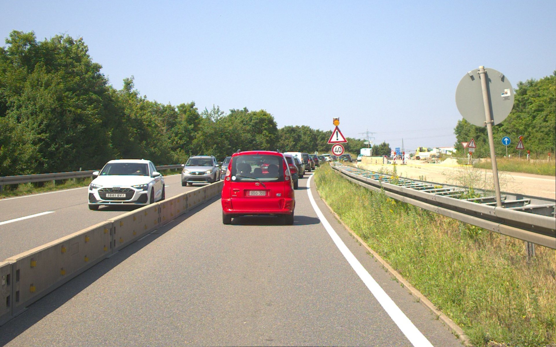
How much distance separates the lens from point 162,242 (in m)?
17.6

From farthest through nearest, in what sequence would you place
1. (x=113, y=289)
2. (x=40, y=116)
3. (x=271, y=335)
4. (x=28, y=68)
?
(x=28, y=68) > (x=40, y=116) > (x=113, y=289) > (x=271, y=335)

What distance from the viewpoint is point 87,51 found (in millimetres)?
62549

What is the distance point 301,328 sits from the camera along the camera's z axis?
895cm

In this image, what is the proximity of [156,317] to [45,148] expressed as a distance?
41.0 m

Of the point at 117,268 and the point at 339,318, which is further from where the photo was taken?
the point at 117,268

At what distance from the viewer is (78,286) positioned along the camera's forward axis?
38.0ft

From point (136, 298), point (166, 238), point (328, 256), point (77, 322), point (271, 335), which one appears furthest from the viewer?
point (166, 238)

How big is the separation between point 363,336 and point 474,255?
11.9 ft

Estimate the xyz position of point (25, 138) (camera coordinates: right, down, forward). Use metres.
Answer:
(-12.44, -1.55, 49.36)

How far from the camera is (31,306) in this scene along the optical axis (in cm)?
973

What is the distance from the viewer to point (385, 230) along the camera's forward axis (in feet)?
56.0

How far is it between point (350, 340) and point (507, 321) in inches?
54.9

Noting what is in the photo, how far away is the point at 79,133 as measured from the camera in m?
55.4

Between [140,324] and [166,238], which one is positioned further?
[166,238]

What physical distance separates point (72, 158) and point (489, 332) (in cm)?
4918

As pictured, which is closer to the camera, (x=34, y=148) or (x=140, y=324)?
(x=140, y=324)

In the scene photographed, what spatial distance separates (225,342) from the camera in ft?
27.0

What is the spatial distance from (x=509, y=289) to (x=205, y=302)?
320 centimetres

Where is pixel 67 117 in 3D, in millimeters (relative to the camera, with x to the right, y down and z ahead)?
(-11603, -2922, 55177)

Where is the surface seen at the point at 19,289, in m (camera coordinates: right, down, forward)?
(-2.38, 1.10, 9.19)

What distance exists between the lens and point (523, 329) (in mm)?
7302

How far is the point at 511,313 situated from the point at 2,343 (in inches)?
171
